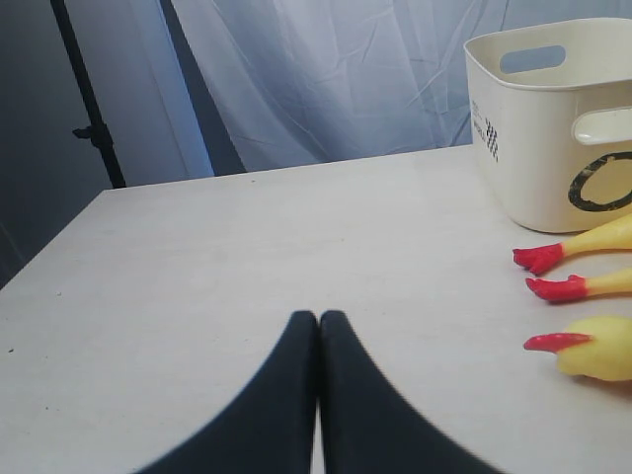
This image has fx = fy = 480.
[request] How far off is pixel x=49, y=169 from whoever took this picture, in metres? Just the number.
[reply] 1.123
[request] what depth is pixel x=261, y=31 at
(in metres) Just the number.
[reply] 0.819
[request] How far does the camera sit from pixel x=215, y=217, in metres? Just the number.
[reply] 0.609
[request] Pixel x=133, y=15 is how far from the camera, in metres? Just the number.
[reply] 0.954
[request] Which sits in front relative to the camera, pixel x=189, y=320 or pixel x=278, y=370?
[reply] pixel x=278, y=370
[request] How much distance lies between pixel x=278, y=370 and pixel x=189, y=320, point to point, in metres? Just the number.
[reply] 0.377
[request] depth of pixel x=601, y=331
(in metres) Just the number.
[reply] 0.294
